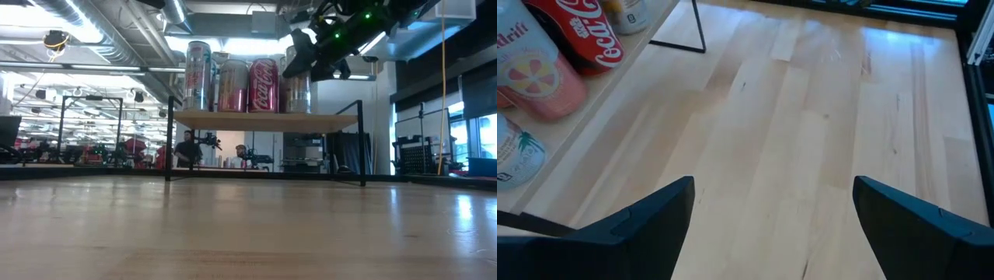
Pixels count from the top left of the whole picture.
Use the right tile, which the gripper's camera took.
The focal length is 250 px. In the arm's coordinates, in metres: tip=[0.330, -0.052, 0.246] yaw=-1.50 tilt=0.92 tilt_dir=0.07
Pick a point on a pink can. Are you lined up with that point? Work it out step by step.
Pink can: at (532, 74)
Going straight down, the gripper lands at: (755, 263)
Offset right in the image ≈ -0.200 m
Offset up in the image ≈ 0.125 m
Image right, in the arm's axes = (cos(yaw), sin(yaw)) = (cos(-1.50), sin(-1.50)) = (0.071, -0.997)
Image up, in the arm's axes = (-sin(yaw), cos(yaw)) = (0.997, 0.071)
Move = offset right × image right + offset up × image up = -0.200 × (0.071, -0.997) + 0.125 × (0.997, 0.071) = (0.110, 0.208) m
Target = tip + move = (0.330, -0.052) + (0.110, 0.208) = (0.440, 0.156) m
Distance to move = √(0.110² + 0.208²) = 0.235 m
Lined up (within 0.02 m)? 0.235 ≥ 0.02, so no
